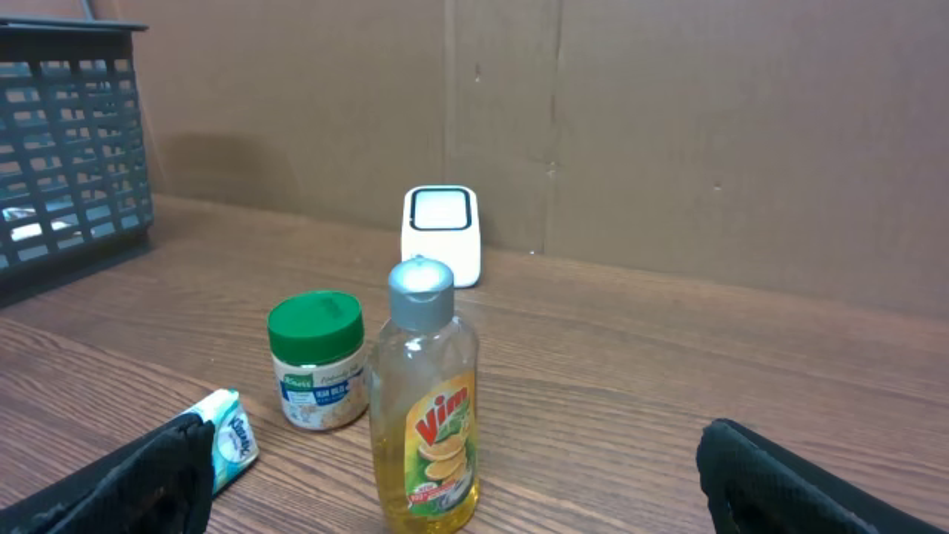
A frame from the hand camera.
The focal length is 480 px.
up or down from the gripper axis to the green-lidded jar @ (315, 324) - Down.
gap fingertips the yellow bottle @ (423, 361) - 0.135 metres.
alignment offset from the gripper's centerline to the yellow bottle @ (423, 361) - 0.023 metres to the left, 0.065 metres down.
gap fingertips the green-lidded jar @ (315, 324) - 0.258 metres.
